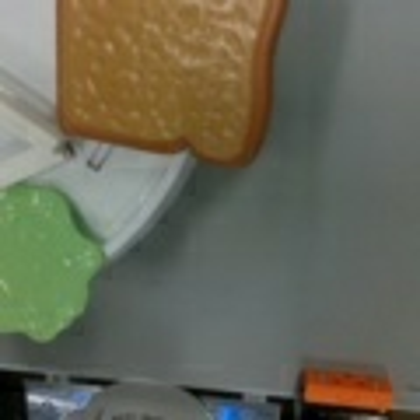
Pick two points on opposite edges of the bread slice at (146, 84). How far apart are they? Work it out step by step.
Actual span ~ 8.3 cm
Edge pixels: (57, 84), (271, 84)
Span in the image = 271 - 57 = 214 px
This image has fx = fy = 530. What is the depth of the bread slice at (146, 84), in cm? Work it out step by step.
Depth = focal length * actual span / span in the image = 530 * 8.3 / 214 = 20.6 cm
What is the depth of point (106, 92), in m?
0.20
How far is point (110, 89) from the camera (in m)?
0.20
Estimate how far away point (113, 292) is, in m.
0.35
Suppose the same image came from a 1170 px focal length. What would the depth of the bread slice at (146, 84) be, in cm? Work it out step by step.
Depth = focal length * actual span / span in the image = 1170 * 8.3 / 214 = 45.4 cm
